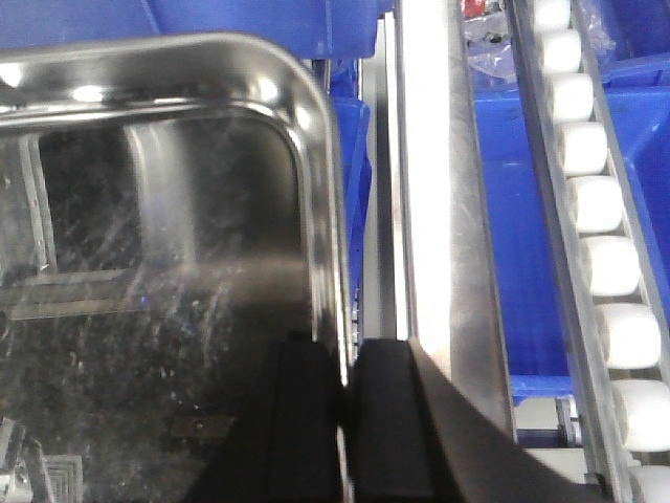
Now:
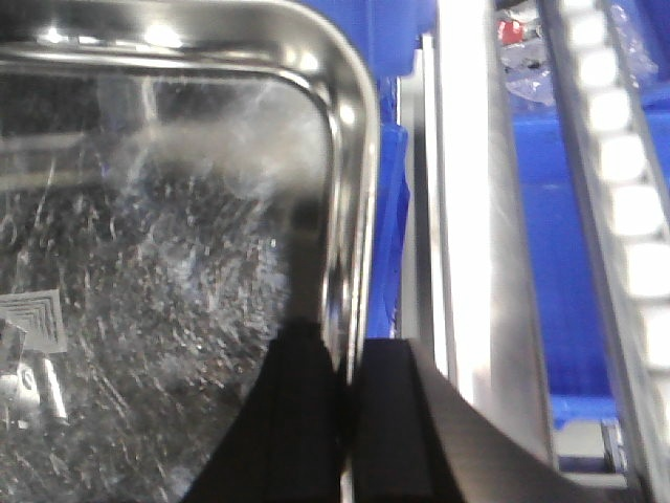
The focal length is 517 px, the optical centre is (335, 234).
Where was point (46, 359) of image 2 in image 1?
out of view
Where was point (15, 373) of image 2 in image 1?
out of view
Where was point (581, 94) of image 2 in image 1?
[545, 78]
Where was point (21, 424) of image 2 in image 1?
out of view
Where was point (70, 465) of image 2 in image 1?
out of view
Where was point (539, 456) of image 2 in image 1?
hidden
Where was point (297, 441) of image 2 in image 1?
on the gripper
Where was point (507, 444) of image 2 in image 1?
on the gripper
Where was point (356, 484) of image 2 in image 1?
on the gripper
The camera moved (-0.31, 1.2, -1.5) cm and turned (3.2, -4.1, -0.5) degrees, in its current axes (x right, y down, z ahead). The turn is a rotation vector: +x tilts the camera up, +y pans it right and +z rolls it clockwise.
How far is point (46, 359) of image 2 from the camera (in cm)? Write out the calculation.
In image 1: out of view, so can't triangulate
Depth ≈ 15.7 cm
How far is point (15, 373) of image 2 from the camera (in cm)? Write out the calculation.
In image 1: out of view, so can't triangulate
Depth ≈ 15.8 cm
